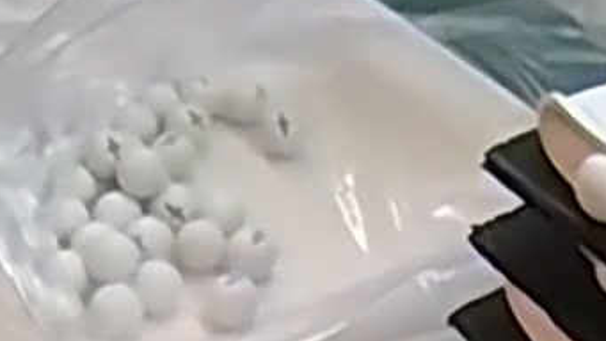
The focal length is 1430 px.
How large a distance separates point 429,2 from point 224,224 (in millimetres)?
177

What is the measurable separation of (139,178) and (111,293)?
0.049 m

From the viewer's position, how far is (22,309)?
418 millimetres

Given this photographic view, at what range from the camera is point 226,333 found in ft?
1.453

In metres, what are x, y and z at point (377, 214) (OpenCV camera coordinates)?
(0.026, 0.015, 0.502)

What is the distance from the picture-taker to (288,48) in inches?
22.28

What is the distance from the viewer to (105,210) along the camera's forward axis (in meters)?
0.472

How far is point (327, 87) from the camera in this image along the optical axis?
551 millimetres

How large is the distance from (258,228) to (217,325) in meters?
0.040

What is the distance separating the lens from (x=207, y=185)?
19.60 inches

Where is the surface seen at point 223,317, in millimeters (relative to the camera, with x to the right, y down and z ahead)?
(-25, 45, 446)

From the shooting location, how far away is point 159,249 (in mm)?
459

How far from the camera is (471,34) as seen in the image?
60.1 cm

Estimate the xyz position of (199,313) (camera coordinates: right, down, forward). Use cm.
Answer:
(-3.3, 4.5, 45.5)

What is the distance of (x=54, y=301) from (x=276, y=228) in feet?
0.276

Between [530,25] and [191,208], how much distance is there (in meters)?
0.195

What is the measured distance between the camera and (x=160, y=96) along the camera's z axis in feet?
1.736

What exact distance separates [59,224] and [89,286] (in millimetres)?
28
